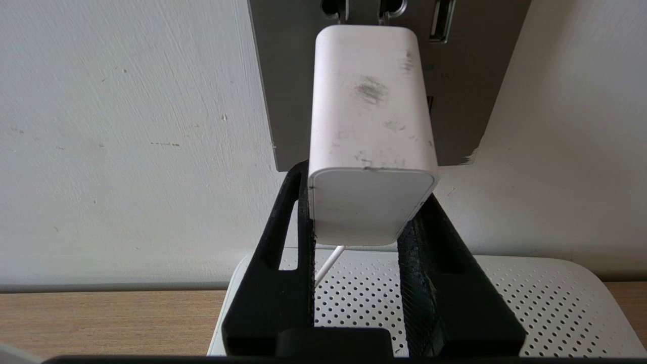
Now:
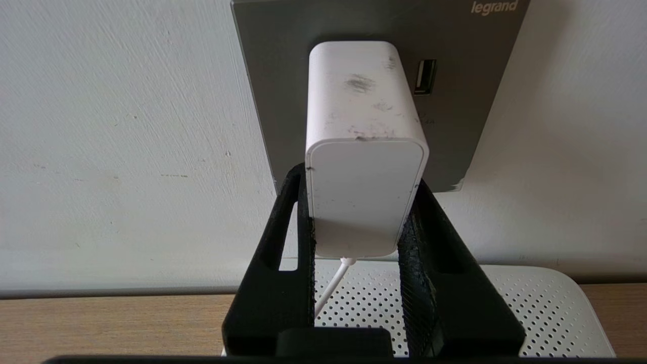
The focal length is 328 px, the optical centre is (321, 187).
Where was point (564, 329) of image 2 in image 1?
[584, 326]
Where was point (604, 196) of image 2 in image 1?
[623, 178]
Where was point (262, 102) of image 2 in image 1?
[264, 46]
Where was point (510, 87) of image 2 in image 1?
[529, 42]
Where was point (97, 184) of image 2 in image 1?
[81, 154]
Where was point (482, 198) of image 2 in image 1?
[495, 179]
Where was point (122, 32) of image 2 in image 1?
out of view
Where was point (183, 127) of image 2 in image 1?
[176, 84]
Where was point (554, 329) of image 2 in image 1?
[573, 324]
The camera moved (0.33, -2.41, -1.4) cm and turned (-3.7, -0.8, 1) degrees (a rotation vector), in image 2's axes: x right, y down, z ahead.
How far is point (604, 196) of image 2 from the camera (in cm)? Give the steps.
In image 1: (623, 178)
Lens distortion: too large to triangulate
Depth ≈ 18.5 cm
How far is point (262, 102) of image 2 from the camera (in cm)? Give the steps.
In image 1: (264, 46)
Lens distortion: small
Without the rotation = (264, 46) rotated by (3.7, 0.8, -1) degrees = (264, 22)
Shift in y = 22 − 102 = -80 px
Pixels from centre = 22 − 187 = -165 px
Depth = (focal length × move down − pixels from centre × move ahead) ÷ shift = (328 × (-2.41) − (-165) × (-1.4)) ÷ (-80) = (-790.48 − 231) ÷ (-80) = -1021.48 ÷ (-80) = 12.8 cm
